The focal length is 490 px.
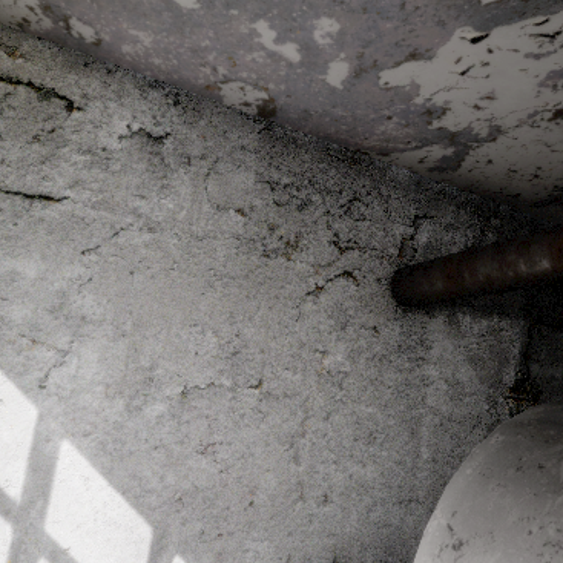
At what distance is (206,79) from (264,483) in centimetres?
487

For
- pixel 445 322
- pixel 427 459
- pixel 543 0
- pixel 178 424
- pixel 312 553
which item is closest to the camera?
pixel 543 0

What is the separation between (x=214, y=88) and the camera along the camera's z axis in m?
6.07

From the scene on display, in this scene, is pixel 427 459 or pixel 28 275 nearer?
pixel 28 275

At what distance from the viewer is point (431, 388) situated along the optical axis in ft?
23.0

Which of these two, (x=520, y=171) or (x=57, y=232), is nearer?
(x=57, y=232)

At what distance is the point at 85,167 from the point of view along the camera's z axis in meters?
5.57

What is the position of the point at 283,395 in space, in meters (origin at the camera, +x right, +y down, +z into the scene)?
(0.02, 1.45, 6.10)

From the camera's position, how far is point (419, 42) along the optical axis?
191 inches

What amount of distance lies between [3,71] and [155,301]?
2.89 m

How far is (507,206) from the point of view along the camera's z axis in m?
8.14

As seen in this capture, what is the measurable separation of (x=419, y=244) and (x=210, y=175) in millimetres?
3220

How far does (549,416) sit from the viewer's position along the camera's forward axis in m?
3.72

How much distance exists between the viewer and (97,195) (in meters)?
5.58

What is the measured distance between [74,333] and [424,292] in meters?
4.26

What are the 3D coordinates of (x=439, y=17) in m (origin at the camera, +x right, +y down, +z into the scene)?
(1.41, -2.33, 4.54)

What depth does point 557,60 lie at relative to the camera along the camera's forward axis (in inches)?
191

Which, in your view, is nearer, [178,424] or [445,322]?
[178,424]

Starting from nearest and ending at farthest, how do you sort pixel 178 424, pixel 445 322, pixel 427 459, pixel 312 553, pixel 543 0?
pixel 543 0
pixel 178 424
pixel 312 553
pixel 427 459
pixel 445 322

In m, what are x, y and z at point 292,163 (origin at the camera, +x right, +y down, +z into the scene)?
(0.15, -1.54, 6.64)

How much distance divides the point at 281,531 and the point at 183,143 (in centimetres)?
488

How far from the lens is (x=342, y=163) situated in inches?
274

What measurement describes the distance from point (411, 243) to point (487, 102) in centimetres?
222
